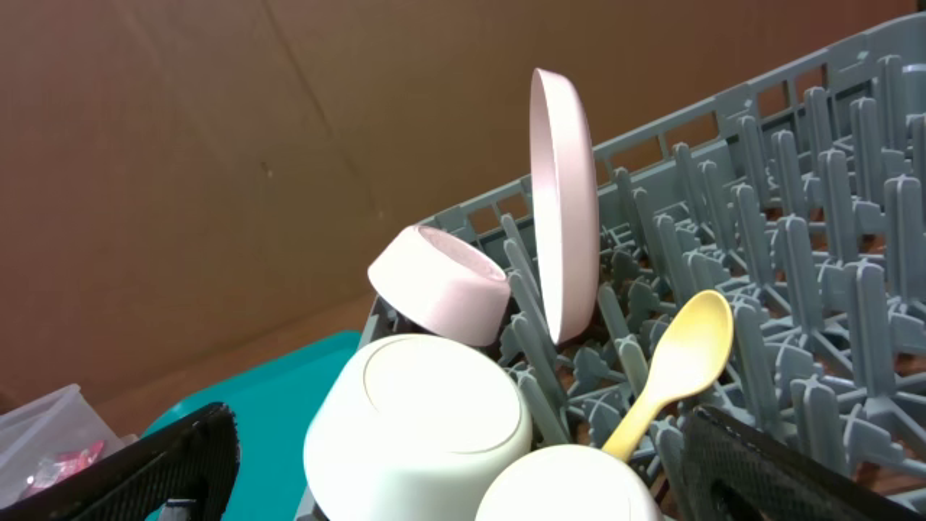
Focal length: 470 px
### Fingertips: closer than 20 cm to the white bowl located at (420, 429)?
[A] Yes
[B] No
A

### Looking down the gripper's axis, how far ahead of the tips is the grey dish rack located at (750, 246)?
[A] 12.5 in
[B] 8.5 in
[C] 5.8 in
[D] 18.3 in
B

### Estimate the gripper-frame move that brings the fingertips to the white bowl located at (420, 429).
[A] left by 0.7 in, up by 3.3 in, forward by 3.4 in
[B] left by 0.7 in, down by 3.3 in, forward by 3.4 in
B

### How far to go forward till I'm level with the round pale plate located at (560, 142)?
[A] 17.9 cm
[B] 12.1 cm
A

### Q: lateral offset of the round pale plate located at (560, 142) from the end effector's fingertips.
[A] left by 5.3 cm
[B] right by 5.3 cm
B

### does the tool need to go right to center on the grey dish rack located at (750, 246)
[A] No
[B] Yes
B

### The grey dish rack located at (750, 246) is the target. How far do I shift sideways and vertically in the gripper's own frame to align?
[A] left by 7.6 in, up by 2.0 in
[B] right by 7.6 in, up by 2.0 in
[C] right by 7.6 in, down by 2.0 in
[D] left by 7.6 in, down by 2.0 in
C

